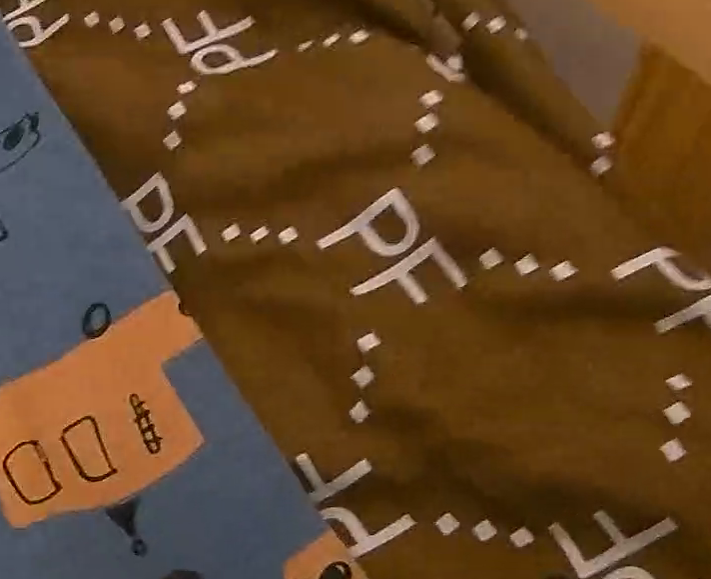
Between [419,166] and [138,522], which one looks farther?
[419,166]

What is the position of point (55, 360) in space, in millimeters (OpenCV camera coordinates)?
(-79, 17, 184)

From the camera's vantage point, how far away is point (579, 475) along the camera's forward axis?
0.162 m

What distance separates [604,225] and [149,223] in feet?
0.423

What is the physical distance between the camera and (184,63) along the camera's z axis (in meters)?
0.232

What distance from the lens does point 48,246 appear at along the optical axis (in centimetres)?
20.2

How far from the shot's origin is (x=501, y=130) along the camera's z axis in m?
0.207

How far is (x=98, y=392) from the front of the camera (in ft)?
0.592

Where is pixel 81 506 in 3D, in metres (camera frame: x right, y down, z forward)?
(-0.065, 0.049, 0.162)

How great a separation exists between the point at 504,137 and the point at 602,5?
53 millimetres

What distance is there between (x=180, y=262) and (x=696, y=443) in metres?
0.146

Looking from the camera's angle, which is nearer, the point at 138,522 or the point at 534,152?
the point at 138,522

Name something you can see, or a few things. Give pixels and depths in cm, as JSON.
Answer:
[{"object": "brown blanket", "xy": [463, 223], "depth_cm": 19.6}]

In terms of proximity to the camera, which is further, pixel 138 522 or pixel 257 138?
pixel 257 138

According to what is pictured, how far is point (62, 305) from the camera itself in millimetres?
193

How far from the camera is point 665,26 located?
18.8 cm

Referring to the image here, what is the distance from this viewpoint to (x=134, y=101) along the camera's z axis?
0.752ft

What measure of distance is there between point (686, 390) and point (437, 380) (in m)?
0.061
